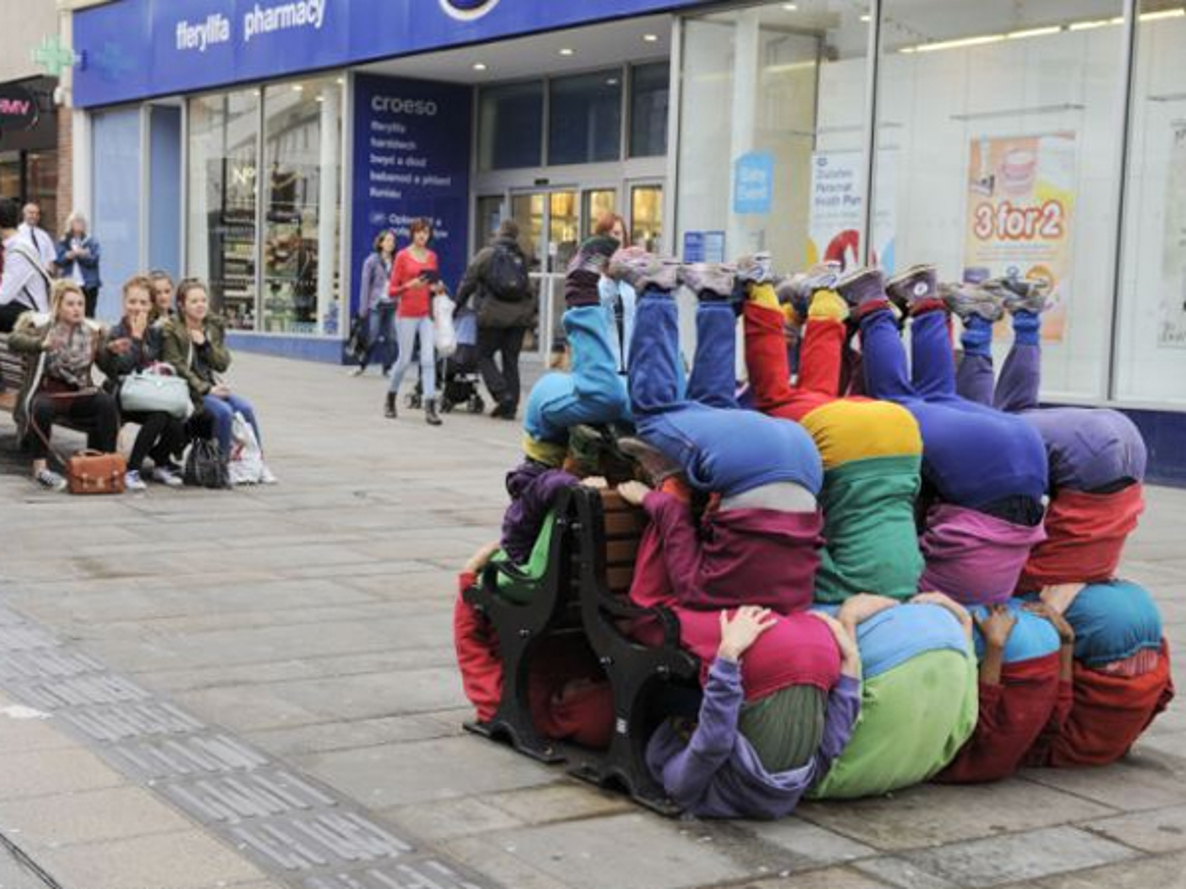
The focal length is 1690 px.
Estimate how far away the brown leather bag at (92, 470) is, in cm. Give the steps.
Edge pixels: (66, 473), (126, 473)
Physical size: about 36.6 cm
Size in the image = 126 - 66 = 60 px
Depth = focal length * physical size / size in the image = 1690 * 36.6 / 60 = 1030.9 cm
